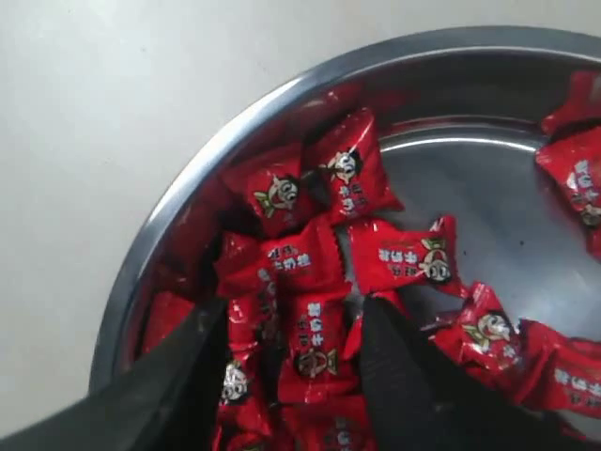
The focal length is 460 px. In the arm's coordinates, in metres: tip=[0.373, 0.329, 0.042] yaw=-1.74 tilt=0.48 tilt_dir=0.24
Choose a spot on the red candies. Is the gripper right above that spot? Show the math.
Red candies: at (315, 343)
Where the gripper would land: (316, 308)
Gap right in the image: about 0.000 m
Gap up in the image: about -0.011 m
Image right, in the arm's axes = (cos(yaw), sin(yaw)) = (cos(-1.74), sin(-1.74)) = (-0.168, -0.986)
Image up, in the arm's axes = (-sin(yaw), cos(yaw)) = (0.986, -0.168)
Move = gap right * image right + gap up * image up = 0.000 * (-0.168, -0.986) + (-0.011) * (0.986, -0.168) = (-0.011, 0.002) m
Goal = tip + move = (0.373, 0.329) + (-0.011, 0.002) = (0.362, 0.331) m
Length of the move = sqrt((-0.011)^2 + 0.002^2) = 0.011 m
Lined up (within 0.02 m)? 0.011 < 0.02, so yes
